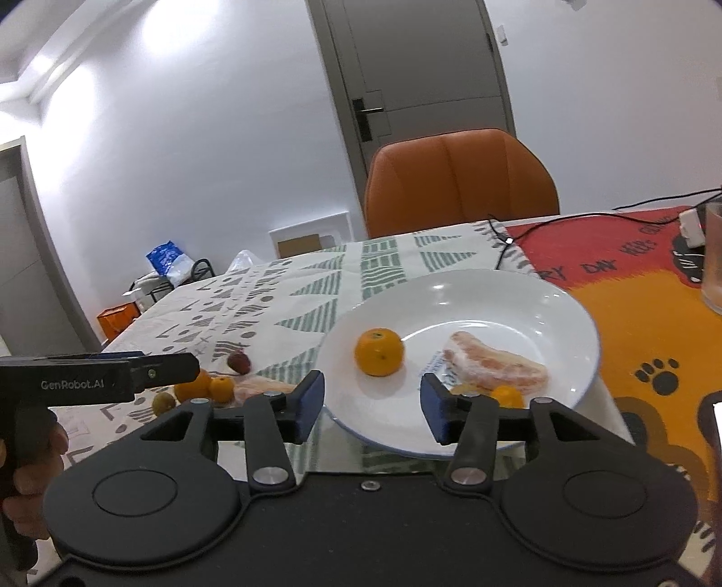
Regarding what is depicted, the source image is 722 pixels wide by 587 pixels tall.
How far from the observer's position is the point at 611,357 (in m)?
0.219

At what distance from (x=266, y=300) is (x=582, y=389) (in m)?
0.406

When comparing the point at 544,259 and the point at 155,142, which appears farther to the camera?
the point at 155,142

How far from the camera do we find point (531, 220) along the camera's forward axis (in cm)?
53.2

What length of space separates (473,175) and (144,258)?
2.169 meters

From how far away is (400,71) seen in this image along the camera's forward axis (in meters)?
1.403

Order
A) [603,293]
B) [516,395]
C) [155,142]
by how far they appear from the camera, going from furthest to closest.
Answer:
[155,142], [603,293], [516,395]

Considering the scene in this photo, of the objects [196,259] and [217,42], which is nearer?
[217,42]

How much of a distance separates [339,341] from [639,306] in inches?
11.69

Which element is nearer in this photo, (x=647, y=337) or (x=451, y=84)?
(x=647, y=337)

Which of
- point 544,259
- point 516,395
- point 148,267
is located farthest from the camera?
point 148,267

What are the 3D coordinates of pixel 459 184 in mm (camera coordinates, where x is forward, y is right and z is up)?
(793, 222, 282)

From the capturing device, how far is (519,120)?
139.7cm

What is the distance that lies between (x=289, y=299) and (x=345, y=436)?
25.6cm

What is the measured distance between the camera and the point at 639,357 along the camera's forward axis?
0.207 m

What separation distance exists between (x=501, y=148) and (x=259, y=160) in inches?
53.22

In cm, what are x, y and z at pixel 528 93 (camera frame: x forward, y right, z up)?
(118.5, 70.5, 91.1)

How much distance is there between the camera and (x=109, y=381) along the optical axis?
131 millimetres

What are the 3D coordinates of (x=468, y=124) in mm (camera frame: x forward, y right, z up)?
(1501, 493, 876)

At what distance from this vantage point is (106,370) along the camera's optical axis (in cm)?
13.1

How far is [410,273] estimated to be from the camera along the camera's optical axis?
42.4 cm

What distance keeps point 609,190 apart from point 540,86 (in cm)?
57.2

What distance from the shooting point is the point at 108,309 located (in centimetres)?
212.6
